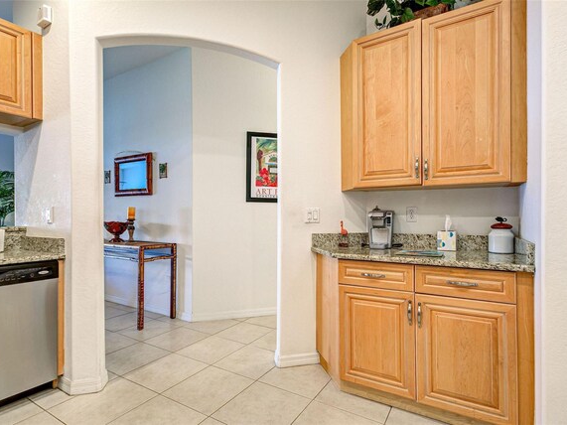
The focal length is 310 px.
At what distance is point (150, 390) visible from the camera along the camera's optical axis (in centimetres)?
203

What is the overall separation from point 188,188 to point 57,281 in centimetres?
160

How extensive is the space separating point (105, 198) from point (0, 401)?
9.60 ft

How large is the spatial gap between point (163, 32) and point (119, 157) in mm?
2385

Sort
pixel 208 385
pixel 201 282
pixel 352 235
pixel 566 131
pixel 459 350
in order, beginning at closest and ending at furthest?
1. pixel 566 131
2. pixel 459 350
3. pixel 208 385
4. pixel 352 235
5. pixel 201 282

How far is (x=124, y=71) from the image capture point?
4.12 metres

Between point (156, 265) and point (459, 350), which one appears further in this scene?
point (156, 265)

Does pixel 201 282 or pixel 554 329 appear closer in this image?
pixel 554 329

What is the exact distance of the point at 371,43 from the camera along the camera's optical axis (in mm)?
2134

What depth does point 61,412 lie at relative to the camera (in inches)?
71.6

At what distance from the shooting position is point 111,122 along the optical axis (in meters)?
4.25

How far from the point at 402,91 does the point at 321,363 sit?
2.05m

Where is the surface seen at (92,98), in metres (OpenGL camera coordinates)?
(-1.25, 0.74, -2.06)

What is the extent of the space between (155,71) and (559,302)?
14.0 feet

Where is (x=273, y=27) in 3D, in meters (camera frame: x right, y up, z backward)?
(-0.08, 1.41, -2.37)

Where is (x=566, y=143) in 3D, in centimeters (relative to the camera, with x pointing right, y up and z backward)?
(126, 31, -135)

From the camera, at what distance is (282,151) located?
93.2 inches

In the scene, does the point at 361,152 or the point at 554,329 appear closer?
the point at 554,329

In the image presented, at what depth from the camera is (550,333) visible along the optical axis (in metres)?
1.36

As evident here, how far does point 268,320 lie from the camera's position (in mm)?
3403

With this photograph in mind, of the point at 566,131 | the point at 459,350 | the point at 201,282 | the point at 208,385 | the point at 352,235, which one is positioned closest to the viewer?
the point at 566,131

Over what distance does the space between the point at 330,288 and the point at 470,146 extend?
1263mm

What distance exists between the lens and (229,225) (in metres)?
3.50
